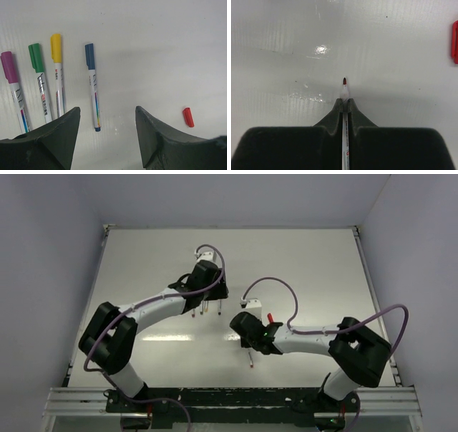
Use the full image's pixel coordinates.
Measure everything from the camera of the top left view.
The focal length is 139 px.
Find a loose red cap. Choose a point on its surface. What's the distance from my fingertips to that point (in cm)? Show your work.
Where the fingertips would meet: at (107, 109), depth ~ 14.8 cm
Loose red cap: at (188, 117), depth ~ 27.9 cm
Ahead = object depth - fingertip depth = 27.9 - 14.8 = 13.1 cm
Right of the fingertips ~ 15.7 cm
Down from the fingertips ~ 3.9 cm
Total distance = sqrt(ahead**2 + right**2 + down**2) = sqrt(13.1**2 + 15.7**2 + 3.9**2) = 20.8 cm
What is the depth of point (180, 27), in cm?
27.4
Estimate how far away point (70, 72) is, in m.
0.212
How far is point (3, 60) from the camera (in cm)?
17.6
